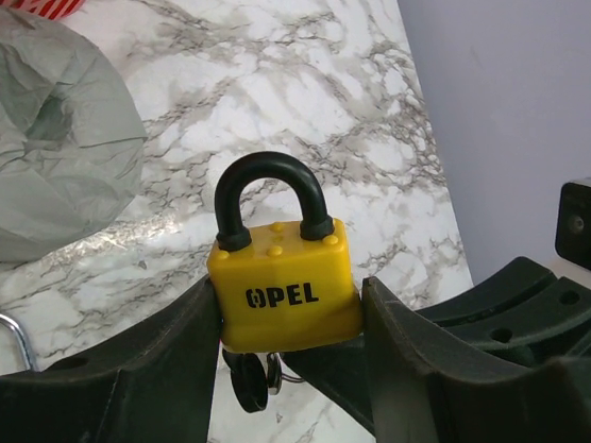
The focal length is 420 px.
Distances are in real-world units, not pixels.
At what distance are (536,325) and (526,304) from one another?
0.045ft

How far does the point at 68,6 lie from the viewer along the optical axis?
284mm

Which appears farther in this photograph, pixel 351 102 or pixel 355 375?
pixel 351 102

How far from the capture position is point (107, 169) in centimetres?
20.2

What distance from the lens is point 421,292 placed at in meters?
0.552

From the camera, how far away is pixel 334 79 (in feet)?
1.680

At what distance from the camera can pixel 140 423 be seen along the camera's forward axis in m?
0.076

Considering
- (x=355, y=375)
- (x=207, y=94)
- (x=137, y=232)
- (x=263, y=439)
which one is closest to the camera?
(x=355, y=375)

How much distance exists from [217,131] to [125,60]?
0.092 meters

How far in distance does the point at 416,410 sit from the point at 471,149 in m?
0.649

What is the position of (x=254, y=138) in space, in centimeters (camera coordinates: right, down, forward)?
(-4.0, -8.1, 41.4)

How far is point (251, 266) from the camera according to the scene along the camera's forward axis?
4.88 inches

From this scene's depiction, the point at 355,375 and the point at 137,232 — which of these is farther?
the point at 137,232

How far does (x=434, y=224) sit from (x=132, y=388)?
22.83 inches

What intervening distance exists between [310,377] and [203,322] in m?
0.056

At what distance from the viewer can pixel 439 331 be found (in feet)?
0.303

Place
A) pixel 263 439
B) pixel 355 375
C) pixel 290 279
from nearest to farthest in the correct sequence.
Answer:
pixel 290 279 → pixel 355 375 → pixel 263 439

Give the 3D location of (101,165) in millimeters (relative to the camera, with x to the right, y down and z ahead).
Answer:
(-92, -27, 201)

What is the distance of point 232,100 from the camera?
1.328ft

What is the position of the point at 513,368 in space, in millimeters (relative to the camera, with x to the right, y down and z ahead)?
(39, 26, 72)

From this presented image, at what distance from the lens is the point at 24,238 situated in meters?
0.178

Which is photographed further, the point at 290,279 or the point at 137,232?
the point at 137,232

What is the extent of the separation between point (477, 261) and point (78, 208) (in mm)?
632
